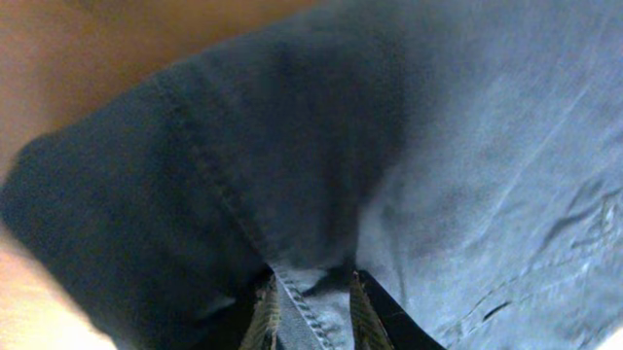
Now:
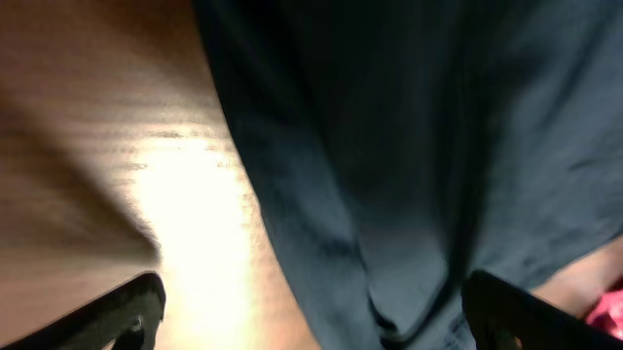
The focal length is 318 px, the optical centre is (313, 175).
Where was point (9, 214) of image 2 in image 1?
out of view
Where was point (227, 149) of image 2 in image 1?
[105, 340]
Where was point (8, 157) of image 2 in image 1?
out of view
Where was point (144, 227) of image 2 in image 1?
out of view
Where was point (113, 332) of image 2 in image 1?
on the gripper
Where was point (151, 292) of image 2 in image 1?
on the gripper
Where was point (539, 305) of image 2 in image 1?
on the gripper
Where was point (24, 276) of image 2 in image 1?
out of view
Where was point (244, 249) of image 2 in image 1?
out of view
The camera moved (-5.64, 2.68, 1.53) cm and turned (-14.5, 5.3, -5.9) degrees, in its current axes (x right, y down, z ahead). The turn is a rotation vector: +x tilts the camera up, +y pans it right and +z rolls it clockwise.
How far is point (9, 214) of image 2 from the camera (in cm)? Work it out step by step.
In image 1: out of view, so can't triangulate
Estimated depth ≈ 7.4 cm
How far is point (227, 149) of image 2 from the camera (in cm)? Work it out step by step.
In image 1: (105, 340)
Lens distortion: small
Corrected for the turn = (105, 340) rotated by (14.5, -5.3, 5.9) degrees = (69, 233)
Shift in x = 69 - 227 = -158 px
Pixels from centre = 69 - 313 = -244 px
Depth = (focal length · move right - pixels from centre · move ahead) / shift = (318 · (-5.64) - (-244) · 1.53) / (-158) = (-1793.52 - (-373.32)) / (-158) = -1420.2 / (-158) = 9.0 cm
